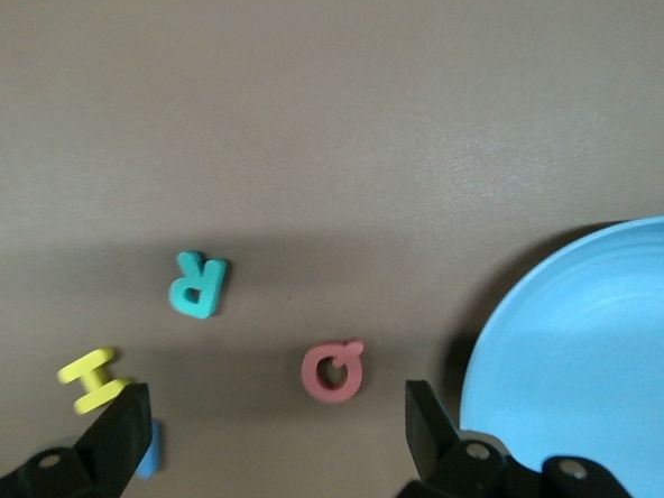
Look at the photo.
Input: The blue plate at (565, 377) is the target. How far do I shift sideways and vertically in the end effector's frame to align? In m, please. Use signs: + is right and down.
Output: (+0.143, +0.022)
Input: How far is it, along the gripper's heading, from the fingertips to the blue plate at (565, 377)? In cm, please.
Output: 5.2
